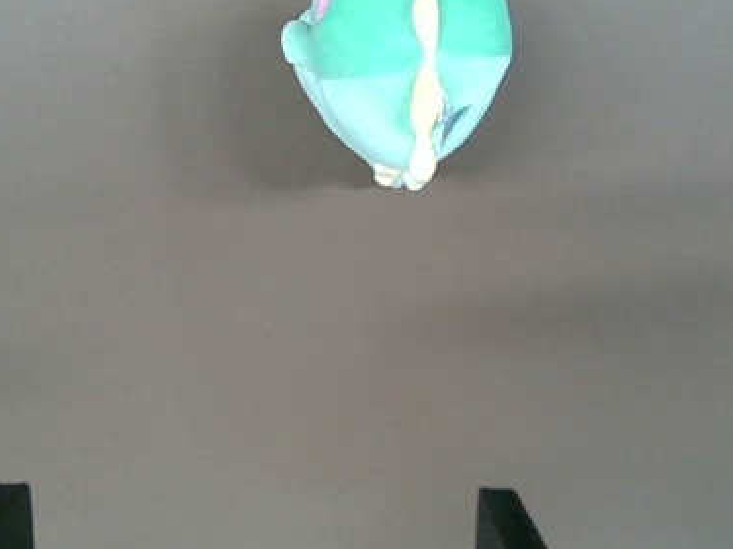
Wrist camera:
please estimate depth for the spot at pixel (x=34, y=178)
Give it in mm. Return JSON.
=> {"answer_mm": 531}
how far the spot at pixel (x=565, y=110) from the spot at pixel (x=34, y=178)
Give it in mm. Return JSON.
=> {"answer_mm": 388}
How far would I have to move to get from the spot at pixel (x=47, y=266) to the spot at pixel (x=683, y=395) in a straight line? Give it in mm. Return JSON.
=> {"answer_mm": 503}
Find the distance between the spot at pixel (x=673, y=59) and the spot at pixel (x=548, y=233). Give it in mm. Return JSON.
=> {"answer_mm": 151}
